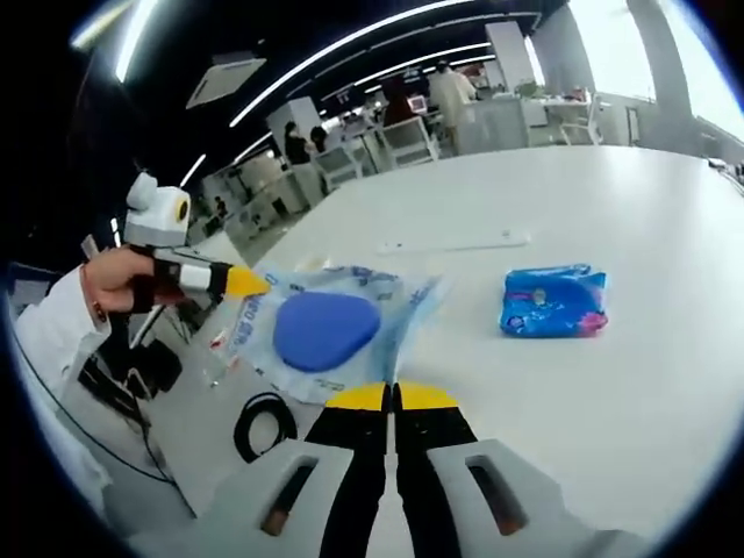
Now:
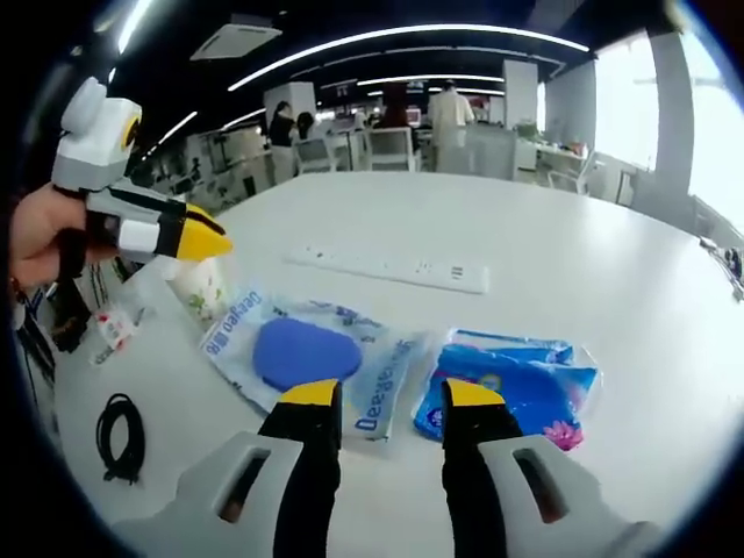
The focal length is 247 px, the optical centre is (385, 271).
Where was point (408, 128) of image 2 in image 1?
[418, 117]
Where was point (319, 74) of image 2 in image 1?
[313, 87]
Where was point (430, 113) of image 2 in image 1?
[433, 96]
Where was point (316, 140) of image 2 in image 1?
[335, 149]
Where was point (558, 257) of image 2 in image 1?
[575, 206]
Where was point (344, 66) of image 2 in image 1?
[335, 73]
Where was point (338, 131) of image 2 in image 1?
[352, 136]
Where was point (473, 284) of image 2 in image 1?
[519, 239]
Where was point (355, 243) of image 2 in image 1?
[420, 231]
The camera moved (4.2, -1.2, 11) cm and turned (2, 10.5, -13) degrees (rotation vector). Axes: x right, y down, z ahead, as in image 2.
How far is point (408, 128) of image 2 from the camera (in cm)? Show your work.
In image 1: (418, 117)
Lens distortion: too large to triangulate
Depth ~ 199.9 cm
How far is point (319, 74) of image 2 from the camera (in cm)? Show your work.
In image 1: (313, 87)
Lens distortion: too large to triangulate
Depth ~ 419.8 cm
